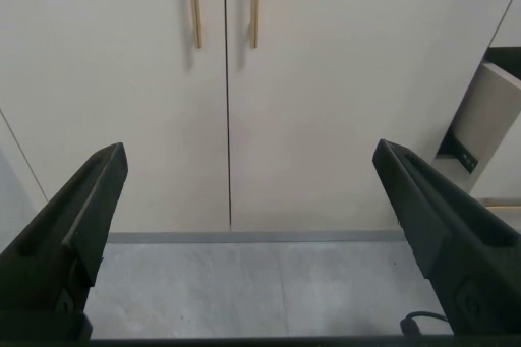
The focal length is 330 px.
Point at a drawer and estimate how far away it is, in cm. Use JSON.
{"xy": [501, 133], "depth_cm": 51.0}
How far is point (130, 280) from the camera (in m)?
0.817
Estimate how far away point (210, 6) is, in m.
0.475
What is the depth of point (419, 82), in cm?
55.3
